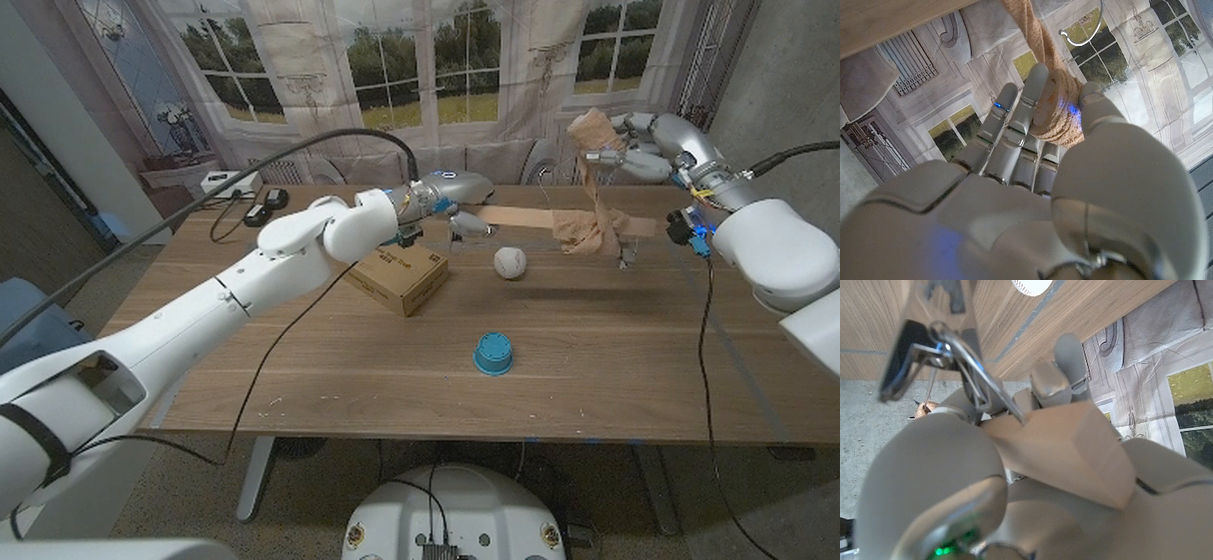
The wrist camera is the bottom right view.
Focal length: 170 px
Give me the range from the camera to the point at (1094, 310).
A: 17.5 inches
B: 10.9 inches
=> A: 17.5 inches
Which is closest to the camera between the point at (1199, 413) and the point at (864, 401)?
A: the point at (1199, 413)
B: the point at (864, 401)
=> A: the point at (1199, 413)
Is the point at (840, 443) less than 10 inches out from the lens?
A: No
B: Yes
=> A: No
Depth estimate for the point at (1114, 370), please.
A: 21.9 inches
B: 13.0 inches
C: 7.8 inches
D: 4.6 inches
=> A: 21.9 inches
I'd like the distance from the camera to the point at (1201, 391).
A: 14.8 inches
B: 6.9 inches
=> A: 14.8 inches
